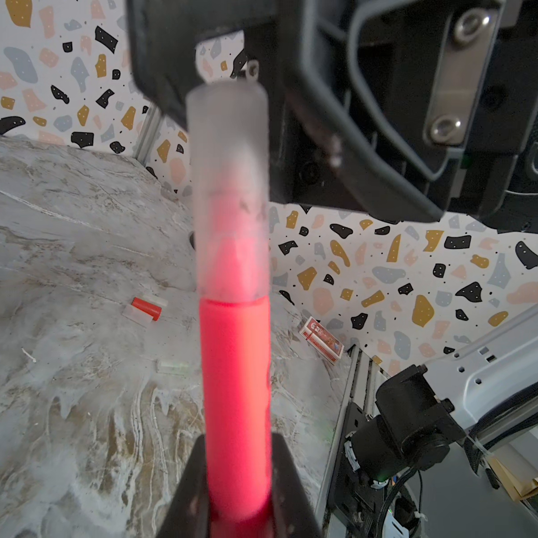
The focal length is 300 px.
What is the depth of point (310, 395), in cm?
47.7
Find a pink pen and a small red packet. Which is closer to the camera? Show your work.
Pink pen: pixel (245, 359), depth ≈ 6.1 cm
Small red packet: pixel (317, 335), depth ≈ 59.8 cm
Compare the depths: 6.1 < 59.8
Closer: pink pen
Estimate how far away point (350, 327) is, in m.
0.706
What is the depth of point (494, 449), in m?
0.598
